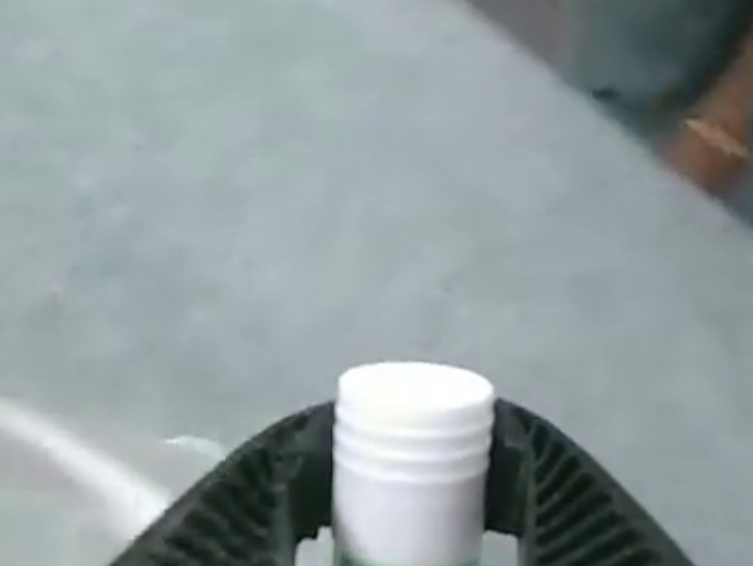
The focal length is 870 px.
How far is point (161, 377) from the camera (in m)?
0.40
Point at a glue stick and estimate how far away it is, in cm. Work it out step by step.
Location: (413, 423)
Opposite edges: (336, 556), (476, 561)
Size in pixels = sqrt((476 - 336)**2 + (561 - 556)**2) = 140 px
Actual size ~ 2.0 cm
Distance from the camera = focal length * actual size / size in pixels = 870 * 2.0 / 140 = 12.4 cm
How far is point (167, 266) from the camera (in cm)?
43.4
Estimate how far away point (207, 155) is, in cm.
47.5
